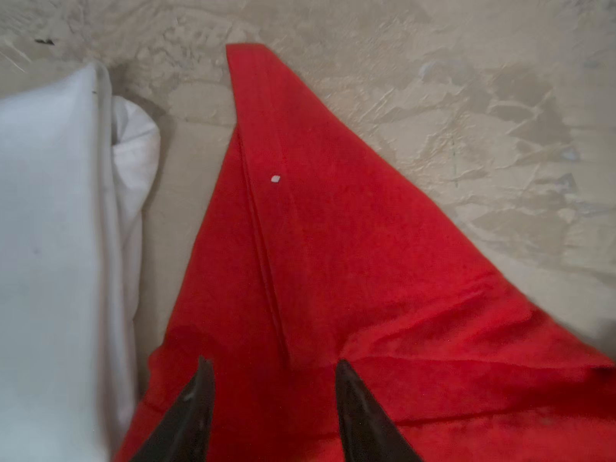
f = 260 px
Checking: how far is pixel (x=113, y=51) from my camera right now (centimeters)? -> 14.9
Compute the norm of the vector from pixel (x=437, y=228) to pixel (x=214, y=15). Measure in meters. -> 0.178
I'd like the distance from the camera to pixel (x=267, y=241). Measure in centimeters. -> 12.6
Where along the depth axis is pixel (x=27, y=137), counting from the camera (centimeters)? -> 11.0
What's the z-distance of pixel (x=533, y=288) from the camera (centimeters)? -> 13.5
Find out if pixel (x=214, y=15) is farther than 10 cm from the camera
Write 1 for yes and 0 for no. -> 1
